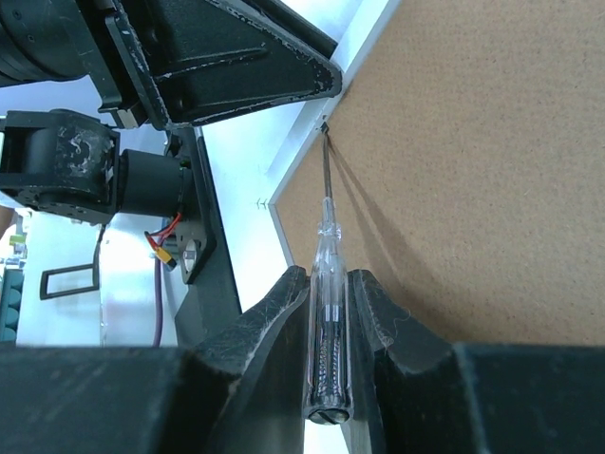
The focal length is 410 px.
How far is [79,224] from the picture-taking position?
2728mm

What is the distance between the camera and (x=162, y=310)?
48.0 centimetres

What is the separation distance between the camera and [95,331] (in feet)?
7.749

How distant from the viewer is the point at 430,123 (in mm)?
147

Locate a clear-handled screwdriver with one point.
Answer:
(330,241)

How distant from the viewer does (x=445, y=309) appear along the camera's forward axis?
0.440ft

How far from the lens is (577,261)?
10.0 centimetres

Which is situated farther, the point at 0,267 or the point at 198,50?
the point at 0,267

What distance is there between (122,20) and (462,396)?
0.186 m

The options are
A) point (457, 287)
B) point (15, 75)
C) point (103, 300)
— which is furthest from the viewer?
point (103, 300)

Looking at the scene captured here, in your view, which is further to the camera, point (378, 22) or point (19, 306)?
point (19, 306)

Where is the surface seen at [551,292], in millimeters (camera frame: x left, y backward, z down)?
(-67, -105, 18)

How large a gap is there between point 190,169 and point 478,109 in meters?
0.336

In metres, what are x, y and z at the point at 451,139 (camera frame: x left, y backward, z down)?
(-0.052, -0.138, -0.030)

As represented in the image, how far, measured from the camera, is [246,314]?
0.321ft

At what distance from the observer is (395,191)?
15.9 centimetres

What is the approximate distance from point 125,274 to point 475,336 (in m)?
0.648

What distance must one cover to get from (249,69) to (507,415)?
0.180m
